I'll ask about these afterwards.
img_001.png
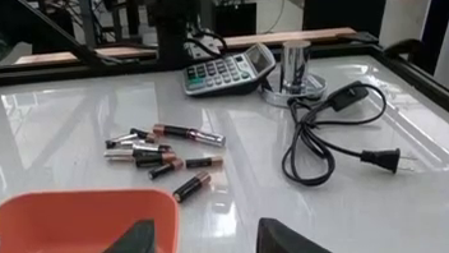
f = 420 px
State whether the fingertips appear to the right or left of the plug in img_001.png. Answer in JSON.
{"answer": "left"}
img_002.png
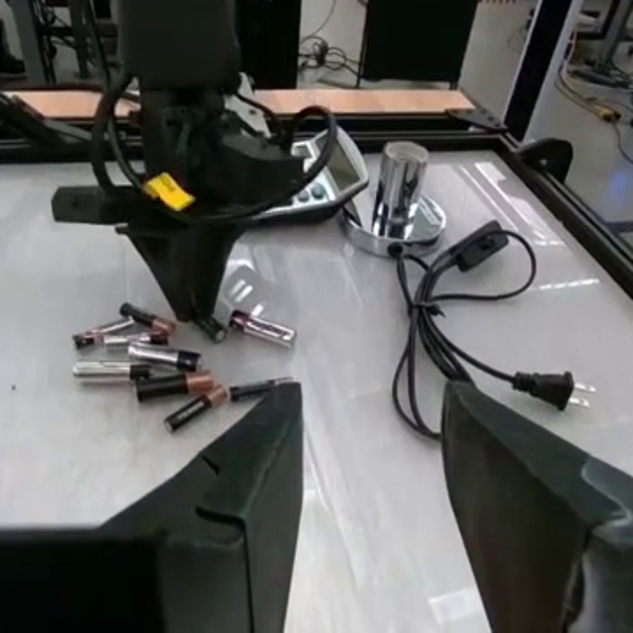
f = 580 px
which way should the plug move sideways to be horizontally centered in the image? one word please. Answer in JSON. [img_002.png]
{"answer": "left"}
